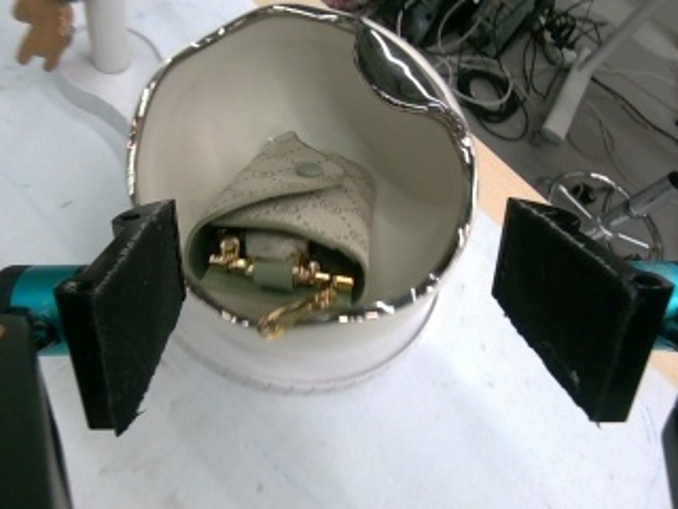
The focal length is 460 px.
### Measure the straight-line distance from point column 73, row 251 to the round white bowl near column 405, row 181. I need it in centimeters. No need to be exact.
roughly 16 cm

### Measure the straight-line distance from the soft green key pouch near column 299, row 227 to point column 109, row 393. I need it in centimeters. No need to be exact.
roughly 9 cm

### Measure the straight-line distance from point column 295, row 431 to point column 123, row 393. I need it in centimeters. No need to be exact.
roughly 15 cm

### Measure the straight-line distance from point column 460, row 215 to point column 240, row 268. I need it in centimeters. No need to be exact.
roughly 8 cm

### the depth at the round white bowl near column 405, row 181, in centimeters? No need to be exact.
roughly 18 cm

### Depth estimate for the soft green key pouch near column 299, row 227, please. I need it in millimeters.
roughly 157 mm

